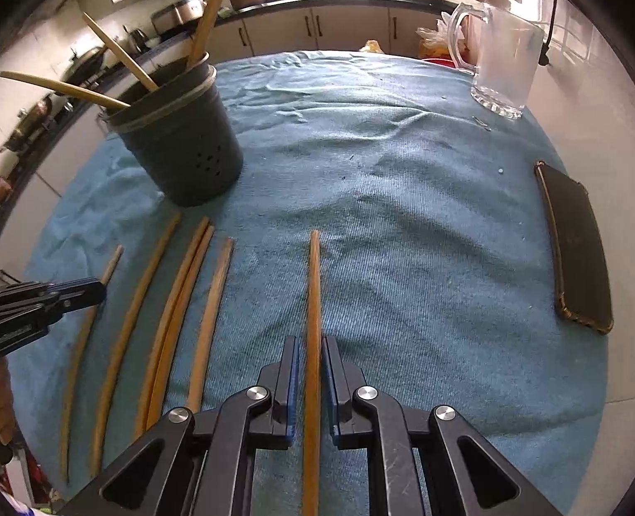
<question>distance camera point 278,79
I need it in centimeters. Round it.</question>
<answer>28</answer>
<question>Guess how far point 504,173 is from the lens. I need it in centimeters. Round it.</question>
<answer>17</answer>
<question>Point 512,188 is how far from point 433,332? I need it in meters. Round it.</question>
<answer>0.15</answer>
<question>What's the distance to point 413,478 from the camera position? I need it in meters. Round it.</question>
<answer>0.04</answer>
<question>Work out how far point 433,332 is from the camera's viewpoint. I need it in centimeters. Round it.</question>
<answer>12</answer>
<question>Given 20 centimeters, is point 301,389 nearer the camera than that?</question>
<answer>Yes</answer>
